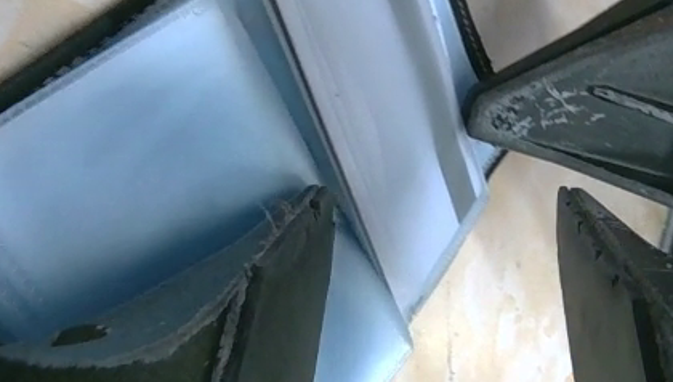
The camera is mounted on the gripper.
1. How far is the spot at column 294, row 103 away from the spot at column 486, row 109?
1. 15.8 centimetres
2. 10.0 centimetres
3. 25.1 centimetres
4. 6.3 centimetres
4.
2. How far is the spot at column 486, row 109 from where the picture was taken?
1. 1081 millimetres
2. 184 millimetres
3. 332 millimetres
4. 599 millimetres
2.
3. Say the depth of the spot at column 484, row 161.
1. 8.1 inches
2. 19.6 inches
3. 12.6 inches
1.
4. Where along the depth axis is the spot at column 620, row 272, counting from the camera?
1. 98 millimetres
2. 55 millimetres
1.
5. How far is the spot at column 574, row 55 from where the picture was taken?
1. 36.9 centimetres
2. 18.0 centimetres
2.
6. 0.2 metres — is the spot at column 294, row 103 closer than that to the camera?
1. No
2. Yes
2.
